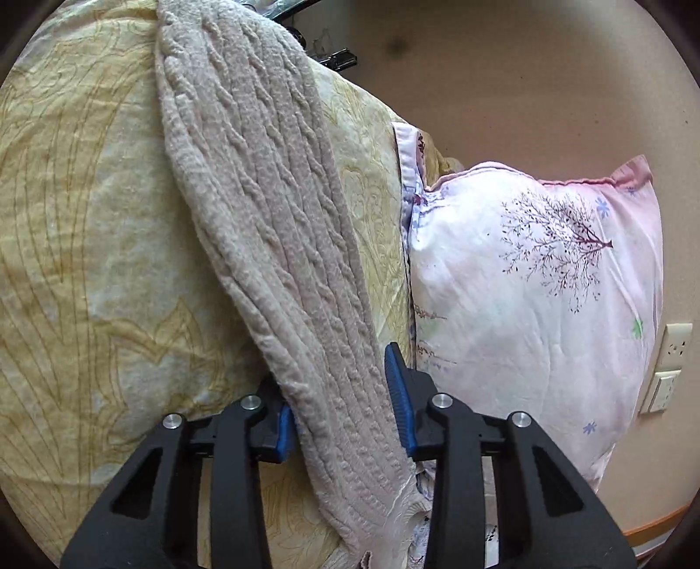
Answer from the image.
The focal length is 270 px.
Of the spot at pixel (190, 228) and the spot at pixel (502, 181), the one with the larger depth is the spot at pixel (502, 181).
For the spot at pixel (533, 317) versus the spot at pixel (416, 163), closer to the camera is the spot at pixel (533, 317).
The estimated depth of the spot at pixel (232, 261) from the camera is 0.07 metres.
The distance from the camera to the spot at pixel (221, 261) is 0.07 metres.
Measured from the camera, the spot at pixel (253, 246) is 0.08 metres away.
